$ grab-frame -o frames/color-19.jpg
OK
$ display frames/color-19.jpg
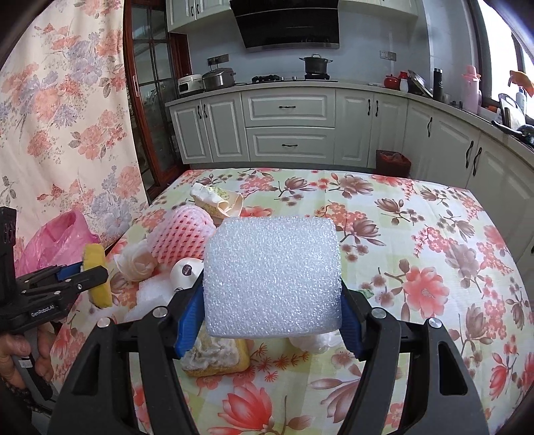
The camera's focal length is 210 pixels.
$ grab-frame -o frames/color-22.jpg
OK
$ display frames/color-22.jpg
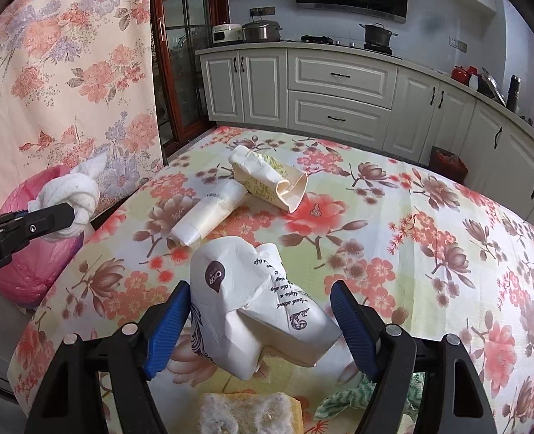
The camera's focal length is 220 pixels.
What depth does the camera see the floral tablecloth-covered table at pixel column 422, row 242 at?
0.214 metres
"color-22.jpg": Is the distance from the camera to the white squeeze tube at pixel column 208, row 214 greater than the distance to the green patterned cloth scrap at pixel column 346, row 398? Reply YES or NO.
YES
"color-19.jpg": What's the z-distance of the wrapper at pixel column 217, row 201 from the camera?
0.316 metres
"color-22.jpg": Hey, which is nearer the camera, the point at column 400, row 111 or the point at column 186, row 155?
The point at column 186, row 155
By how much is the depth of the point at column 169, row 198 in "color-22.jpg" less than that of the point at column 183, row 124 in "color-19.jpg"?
1.419 metres
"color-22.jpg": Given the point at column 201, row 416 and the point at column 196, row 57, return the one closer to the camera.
The point at column 201, row 416
